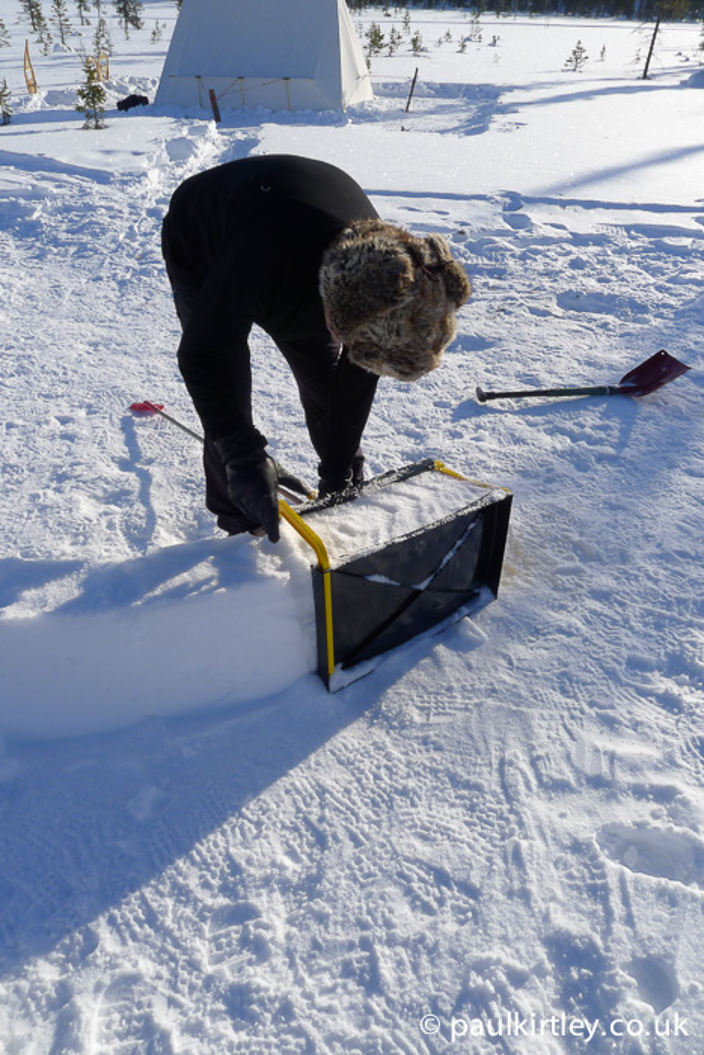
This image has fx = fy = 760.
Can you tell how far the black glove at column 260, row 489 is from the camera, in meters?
I'd estimate 1.552 m.

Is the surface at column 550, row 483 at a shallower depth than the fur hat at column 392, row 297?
no

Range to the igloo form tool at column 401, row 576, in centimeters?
160.0 cm from the camera.

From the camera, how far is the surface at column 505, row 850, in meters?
Approximately 1.360 m.

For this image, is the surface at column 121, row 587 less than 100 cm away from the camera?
no

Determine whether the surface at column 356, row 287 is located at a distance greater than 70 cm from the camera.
yes

